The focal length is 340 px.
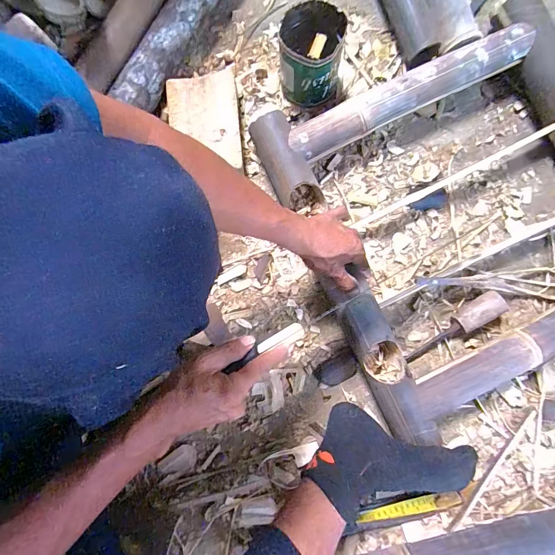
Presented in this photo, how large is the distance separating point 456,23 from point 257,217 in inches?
19.73

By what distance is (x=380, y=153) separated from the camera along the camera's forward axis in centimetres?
60.1

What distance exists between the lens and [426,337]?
1.898 feet

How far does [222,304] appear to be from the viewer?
586 mm

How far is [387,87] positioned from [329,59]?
3.95 inches

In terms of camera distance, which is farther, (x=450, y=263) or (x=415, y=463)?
(x=450, y=263)

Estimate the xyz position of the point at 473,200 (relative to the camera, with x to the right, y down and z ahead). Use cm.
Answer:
(34.2, -13.4, 60.2)

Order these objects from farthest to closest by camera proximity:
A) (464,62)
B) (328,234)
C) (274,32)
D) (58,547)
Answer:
(274,32) → (464,62) → (328,234) → (58,547)

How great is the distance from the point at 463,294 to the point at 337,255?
27.3 cm

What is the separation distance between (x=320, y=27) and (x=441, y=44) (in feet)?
0.694

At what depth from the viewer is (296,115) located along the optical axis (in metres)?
0.604

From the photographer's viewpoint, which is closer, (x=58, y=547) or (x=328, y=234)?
(x=58, y=547)

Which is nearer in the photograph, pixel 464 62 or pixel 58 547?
pixel 58 547

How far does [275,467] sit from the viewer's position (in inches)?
21.59

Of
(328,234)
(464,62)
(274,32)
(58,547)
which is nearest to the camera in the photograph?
(58,547)

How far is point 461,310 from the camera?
57.1 centimetres

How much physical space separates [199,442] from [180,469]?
0.048 m

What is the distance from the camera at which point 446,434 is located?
0.565 metres

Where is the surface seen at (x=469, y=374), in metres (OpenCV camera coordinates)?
(0.288, 0.145, 0.517)

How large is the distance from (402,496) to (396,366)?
0.211 metres

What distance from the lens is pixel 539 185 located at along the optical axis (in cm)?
59.7

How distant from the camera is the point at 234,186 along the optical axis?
14.25 inches

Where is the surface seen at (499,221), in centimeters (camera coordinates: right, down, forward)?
(38.3, -9.7, 59.5)
